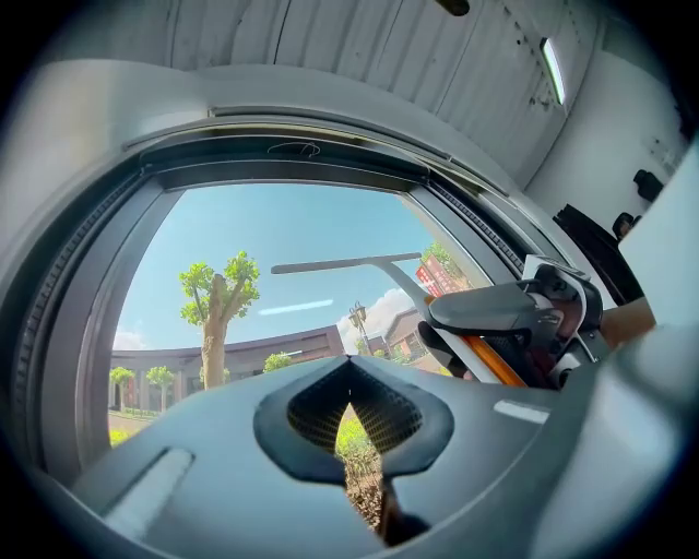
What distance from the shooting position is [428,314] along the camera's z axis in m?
0.111

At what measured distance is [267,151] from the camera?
274 millimetres

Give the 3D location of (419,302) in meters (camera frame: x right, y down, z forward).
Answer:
(0.057, 0.022, 0.126)

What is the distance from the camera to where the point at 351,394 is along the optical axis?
99 mm

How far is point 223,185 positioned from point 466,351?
21.55 inches

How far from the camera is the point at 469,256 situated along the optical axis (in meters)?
0.361

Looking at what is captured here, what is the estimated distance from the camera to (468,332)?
8.9cm

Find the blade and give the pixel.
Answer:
(343, 264)

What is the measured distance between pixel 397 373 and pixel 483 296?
75mm

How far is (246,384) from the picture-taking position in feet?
0.205

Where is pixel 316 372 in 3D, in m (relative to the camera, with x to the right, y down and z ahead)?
(-0.017, 0.051, 0.079)

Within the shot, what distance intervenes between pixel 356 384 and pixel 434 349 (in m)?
0.062

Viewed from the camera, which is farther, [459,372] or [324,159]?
[324,159]

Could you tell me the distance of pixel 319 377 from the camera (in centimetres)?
7.7

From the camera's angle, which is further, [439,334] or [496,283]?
[496,283]

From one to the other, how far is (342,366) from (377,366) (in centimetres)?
2.1

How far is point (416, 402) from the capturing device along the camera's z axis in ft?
0.186
